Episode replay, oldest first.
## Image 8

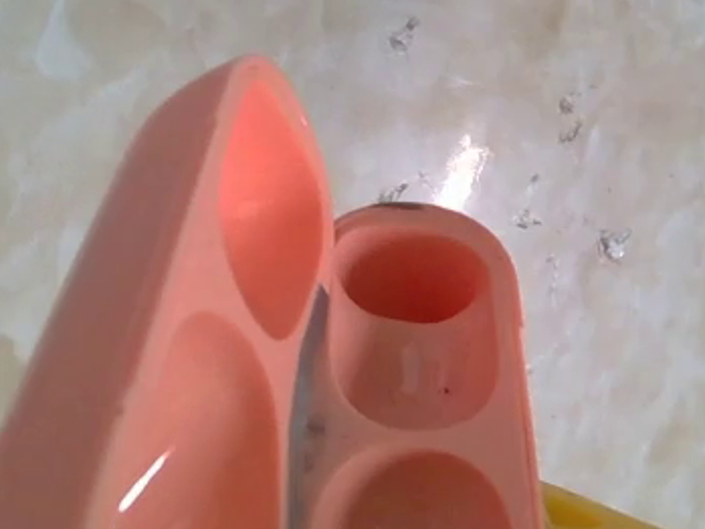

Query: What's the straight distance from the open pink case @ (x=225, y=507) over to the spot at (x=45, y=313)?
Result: ~17.1 cm
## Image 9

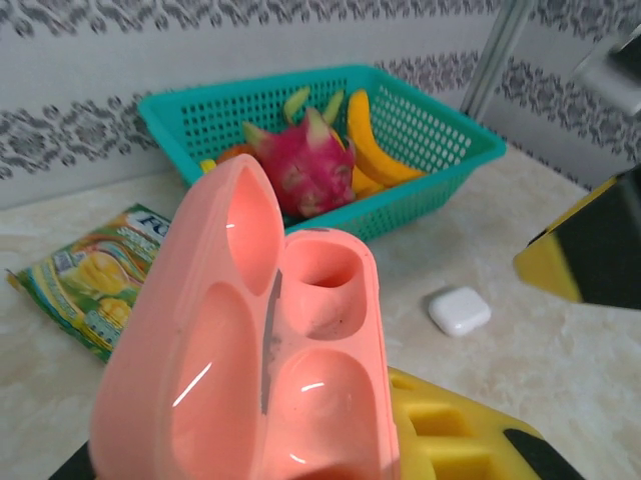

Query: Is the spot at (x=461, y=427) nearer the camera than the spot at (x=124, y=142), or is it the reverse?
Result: the spot at (x=461, y=427)
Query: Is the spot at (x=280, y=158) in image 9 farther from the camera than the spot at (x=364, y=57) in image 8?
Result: yep
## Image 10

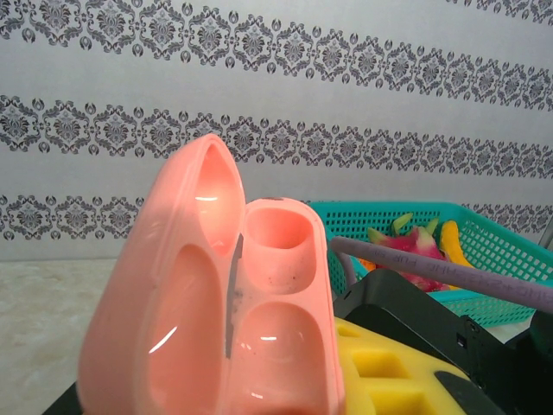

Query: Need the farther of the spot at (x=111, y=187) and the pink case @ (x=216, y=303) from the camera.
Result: the spot at (x=111, y=187)
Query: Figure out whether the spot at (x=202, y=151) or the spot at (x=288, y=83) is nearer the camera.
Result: the spot at (x=202, y=151)
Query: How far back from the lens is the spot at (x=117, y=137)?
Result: ~47.0 cm
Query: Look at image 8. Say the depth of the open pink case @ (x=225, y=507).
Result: ~6.1 cm
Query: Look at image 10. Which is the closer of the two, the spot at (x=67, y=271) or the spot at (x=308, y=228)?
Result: the spot at (x=308, y=228)
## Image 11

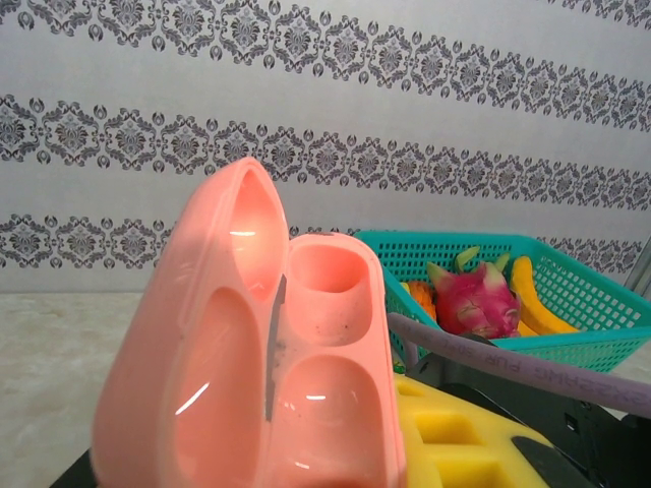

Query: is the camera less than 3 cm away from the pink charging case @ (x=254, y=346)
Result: nope
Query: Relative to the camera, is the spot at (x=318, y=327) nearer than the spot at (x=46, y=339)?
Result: yep
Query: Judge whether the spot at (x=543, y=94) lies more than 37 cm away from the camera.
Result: yep
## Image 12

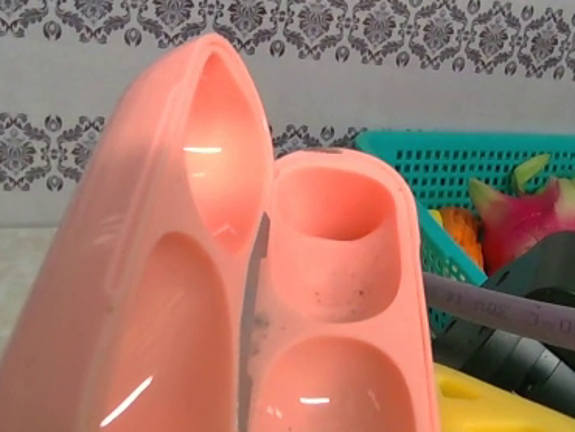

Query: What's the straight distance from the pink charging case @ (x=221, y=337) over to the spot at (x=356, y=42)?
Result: ~50.2 cm
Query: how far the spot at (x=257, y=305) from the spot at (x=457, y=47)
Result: ~54.3 cm
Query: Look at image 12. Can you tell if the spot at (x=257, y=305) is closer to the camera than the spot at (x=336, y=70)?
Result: yep
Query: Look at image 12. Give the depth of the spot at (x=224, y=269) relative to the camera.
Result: ~6.7 cm
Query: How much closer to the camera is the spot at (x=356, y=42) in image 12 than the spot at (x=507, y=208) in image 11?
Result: 11.7 cm
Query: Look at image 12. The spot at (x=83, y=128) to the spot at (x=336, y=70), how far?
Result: ~22.4 cm
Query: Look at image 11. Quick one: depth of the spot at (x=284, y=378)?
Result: ~6.4 cm
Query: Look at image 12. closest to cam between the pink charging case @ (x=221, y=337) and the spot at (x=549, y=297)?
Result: the pink charging case @ (x=221, y=337)
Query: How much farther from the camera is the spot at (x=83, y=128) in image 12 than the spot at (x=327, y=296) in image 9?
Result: 43.5 cm
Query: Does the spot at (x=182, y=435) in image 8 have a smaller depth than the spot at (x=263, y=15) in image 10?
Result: yep
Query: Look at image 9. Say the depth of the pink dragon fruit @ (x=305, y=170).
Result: ~40.0 cm
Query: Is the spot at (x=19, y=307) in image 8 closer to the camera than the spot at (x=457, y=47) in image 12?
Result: yep
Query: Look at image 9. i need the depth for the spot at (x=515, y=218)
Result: ~53.6 cm
